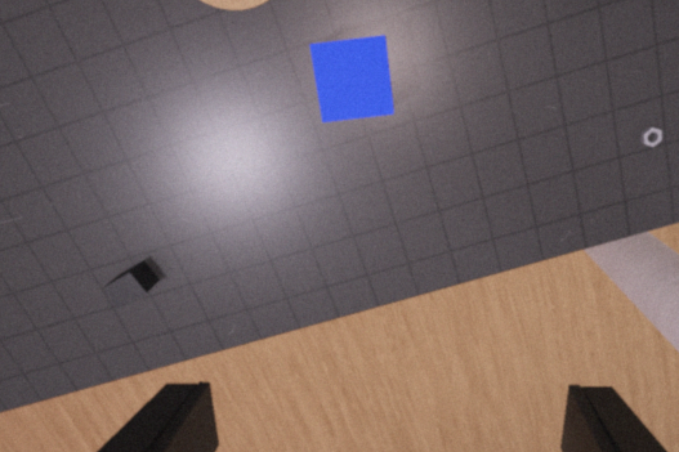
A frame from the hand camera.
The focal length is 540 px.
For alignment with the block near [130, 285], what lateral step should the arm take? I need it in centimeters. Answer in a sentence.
Seen from the wrist camera, the block near [130, 285] is offset from the fingertips by 22.0cm to the left.
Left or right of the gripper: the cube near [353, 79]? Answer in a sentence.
The cube near [353, 79] is positioned to the gripper's left.
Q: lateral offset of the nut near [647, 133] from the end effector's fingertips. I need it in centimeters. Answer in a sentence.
The off-center distance of the nut near [647, 133] from the gripper centerline is 18.4cm to the right.
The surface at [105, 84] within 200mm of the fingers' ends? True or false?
false
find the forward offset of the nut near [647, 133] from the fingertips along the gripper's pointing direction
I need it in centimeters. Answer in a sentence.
The axial distance from the jaws to the nut near [647, 133] is 34.5cm.
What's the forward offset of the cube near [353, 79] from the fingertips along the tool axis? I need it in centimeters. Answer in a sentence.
The cube near [353, 79] lies ahead of the gripper tips, along the gripper axis, by 29.4cm.
